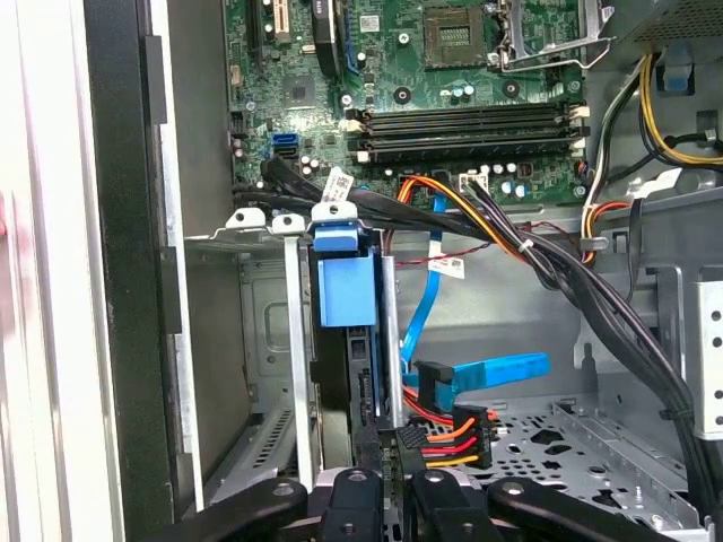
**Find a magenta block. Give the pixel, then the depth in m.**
no magenta block in view

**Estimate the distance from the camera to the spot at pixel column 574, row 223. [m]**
around 0.31 m

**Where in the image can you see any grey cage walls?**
column 264, row 333

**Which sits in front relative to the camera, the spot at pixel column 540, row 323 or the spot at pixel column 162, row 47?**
the spot at pixel column 162, row 47

